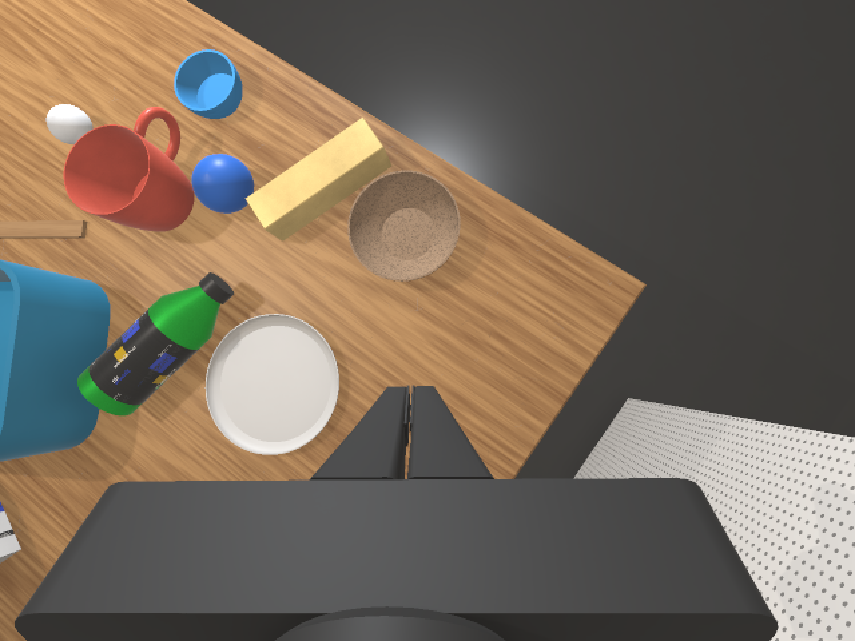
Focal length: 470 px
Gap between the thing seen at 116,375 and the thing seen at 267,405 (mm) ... 10
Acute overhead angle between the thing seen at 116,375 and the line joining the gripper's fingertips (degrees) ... 43
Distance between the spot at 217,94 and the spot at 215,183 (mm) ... 139
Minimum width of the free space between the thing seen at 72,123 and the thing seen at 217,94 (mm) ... 107
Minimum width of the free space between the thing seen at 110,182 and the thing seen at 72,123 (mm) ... 68
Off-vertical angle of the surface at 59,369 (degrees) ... 0
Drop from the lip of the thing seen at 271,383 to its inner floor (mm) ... 9
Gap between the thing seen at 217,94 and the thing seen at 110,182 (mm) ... 18
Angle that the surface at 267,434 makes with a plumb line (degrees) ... 89
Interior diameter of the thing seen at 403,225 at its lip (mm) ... 102
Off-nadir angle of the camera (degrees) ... 9
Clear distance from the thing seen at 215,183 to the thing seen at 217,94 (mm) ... 54
